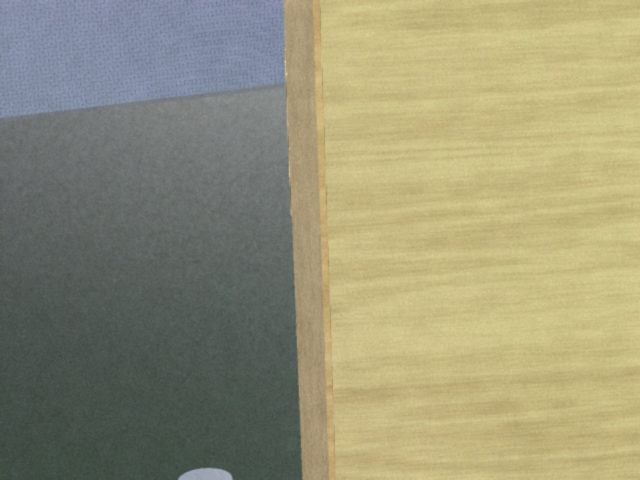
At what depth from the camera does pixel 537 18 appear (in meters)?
0.930

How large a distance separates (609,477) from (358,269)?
0.215 m

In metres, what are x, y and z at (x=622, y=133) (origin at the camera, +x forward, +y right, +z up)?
(0.956, 0.179, 0.063)

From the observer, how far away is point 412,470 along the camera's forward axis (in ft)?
3.295

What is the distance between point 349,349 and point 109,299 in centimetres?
67.6

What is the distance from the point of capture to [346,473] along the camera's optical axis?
100.0 centimetres

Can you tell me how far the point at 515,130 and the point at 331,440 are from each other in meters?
0.221

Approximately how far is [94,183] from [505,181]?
2.302 ft

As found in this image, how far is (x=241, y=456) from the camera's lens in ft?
5.651

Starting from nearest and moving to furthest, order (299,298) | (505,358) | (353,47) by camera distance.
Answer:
(353,47)
(505,358)
(299,298)

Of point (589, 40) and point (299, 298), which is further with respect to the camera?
point (299, 298)

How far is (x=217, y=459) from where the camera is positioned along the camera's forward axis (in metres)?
1.711

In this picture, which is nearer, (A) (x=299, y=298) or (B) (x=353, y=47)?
(B) (x=353, y=47)

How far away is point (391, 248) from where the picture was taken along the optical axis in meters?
0.961

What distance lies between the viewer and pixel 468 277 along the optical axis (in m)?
0.972

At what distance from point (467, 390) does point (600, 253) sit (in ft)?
0.382

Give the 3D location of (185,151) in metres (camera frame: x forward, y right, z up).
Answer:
(1.607, -0.133, 0.088)

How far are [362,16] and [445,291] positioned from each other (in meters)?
0.174

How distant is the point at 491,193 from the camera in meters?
0.958

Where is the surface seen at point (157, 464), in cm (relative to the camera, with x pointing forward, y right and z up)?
(168.3, -16.9, -23.3)

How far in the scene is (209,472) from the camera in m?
0.902

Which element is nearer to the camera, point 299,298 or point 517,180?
point 517,180

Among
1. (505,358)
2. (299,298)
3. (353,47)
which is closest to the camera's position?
(353,47)
